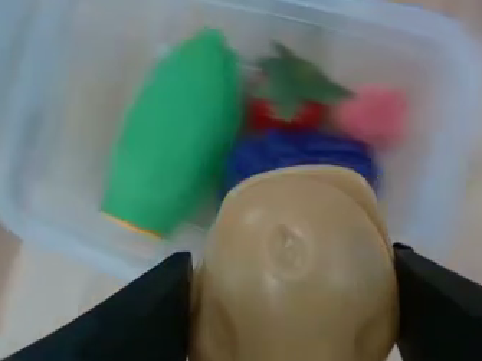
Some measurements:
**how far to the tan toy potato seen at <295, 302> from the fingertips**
1.0 inches

